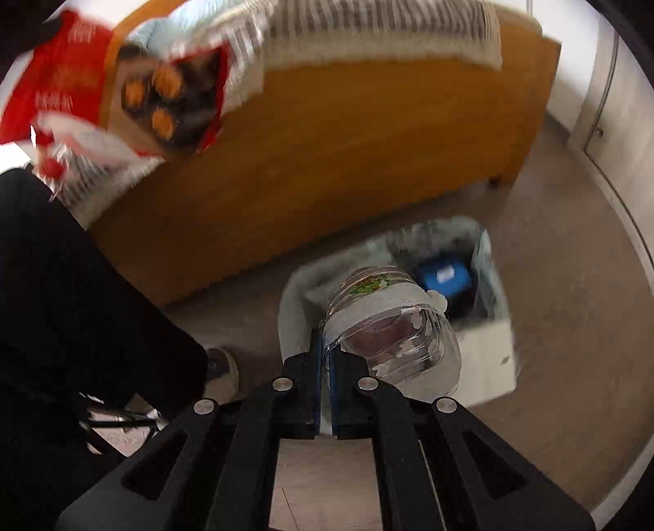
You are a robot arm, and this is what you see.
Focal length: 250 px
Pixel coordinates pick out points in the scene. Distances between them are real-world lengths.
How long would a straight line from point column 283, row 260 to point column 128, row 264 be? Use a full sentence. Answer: Point column 283, row 260 and point column 128, row 264 are 0.339 m apart.
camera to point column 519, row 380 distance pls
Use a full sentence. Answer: From the look of it, point column 519, row 380 is 0.353 m from the camera.
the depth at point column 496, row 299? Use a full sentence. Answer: Looking through the camera, point column 496, row 299 is about 0.254 m away.
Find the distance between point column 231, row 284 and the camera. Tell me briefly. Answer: The depth at point column 231, row 284 is 0.583 m.
